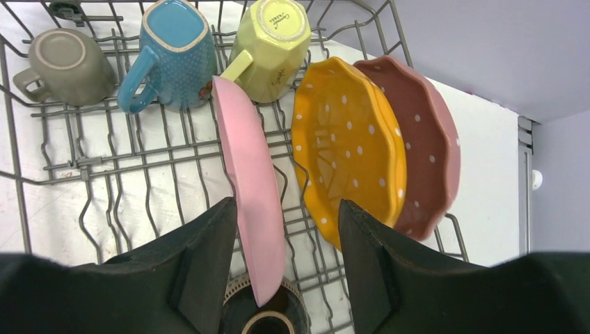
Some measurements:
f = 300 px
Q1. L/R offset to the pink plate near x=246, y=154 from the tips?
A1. Left by 2.5 centimetres

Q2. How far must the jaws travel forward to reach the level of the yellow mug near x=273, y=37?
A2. About 19.3 centimetres

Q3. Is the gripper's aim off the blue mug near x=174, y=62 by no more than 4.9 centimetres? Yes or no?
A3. No

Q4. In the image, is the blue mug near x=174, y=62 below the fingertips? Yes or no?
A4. No

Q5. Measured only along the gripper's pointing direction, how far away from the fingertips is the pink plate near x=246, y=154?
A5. About 4.2 centimetres

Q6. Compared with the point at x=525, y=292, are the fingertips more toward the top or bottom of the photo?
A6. Top

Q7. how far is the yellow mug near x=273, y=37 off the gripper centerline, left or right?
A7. Left by 1.5 centimetres

